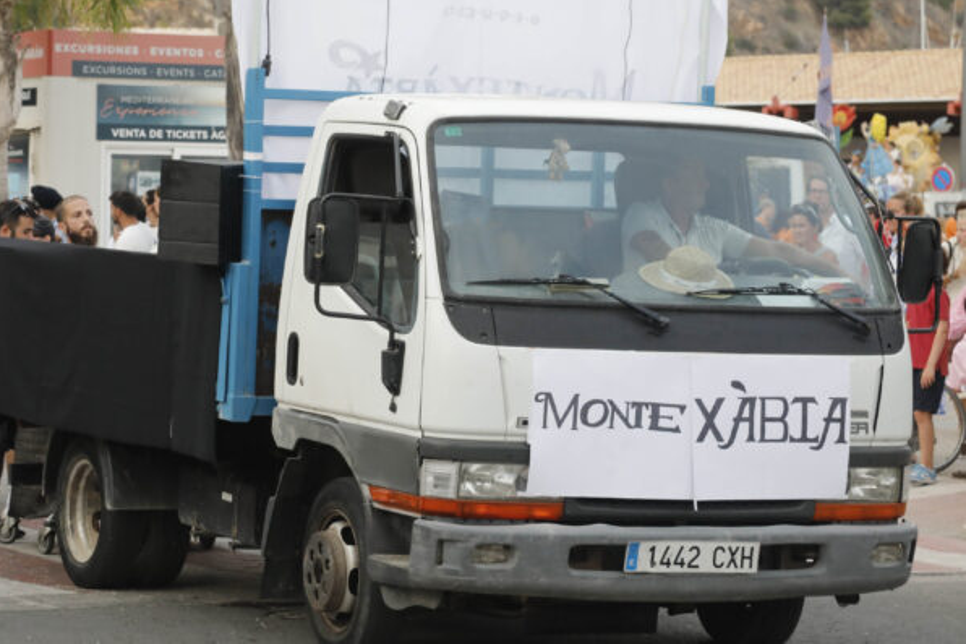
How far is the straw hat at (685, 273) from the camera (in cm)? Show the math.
Endpoints: (639, 276), (717, 263)
True span ≈ 28.3 cm
Apparent span = √((717 - 639)² + (276 - 263)²) = 79 px
Focal length ≈ 1990 px
Depth = focal length · true span / apparent span = 1990 · 28.3 / 79 = 712.9 cm
